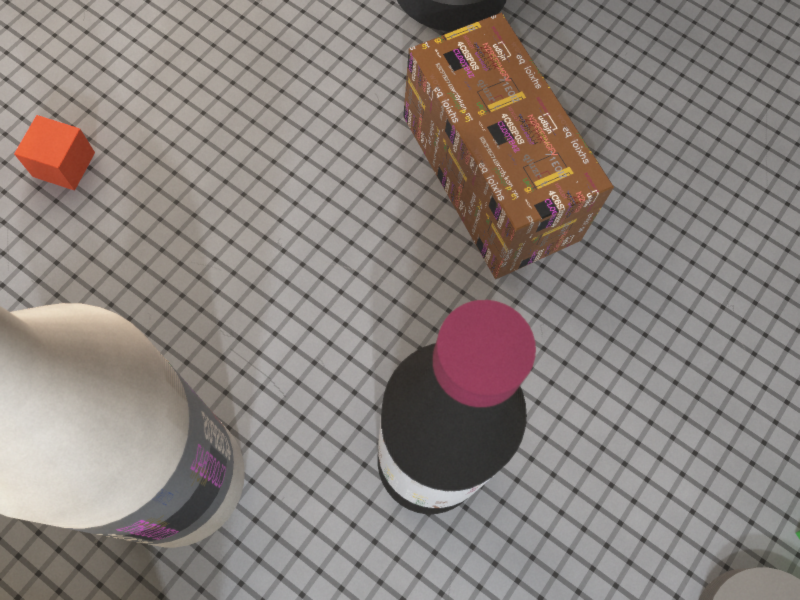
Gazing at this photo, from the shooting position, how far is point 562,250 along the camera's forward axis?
50.5cm

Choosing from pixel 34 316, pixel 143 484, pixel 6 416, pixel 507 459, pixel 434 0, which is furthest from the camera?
pixel 434 0

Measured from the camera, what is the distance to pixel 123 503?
27.8cm

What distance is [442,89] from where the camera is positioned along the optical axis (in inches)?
17.93

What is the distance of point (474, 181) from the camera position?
1.495 ft

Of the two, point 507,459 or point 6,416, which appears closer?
point 6,416

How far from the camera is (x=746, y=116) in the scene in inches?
21.46

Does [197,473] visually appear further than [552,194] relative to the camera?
No

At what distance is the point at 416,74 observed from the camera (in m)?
0.47

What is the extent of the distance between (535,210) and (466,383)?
0.22m

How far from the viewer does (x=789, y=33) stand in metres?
0.57

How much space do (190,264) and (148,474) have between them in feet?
0.77

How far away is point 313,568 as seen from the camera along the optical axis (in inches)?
17.08

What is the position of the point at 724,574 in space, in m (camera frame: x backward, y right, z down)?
(-0.437, 0.179, 0.151)

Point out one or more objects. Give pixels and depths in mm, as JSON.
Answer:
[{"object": "block", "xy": [55, 152], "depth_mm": 481}]

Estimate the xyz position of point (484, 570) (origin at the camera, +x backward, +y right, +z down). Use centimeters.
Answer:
(-43.7, 4.7, 14.9)

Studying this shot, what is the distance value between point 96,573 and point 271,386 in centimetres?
13.7

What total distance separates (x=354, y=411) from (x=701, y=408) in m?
0.21
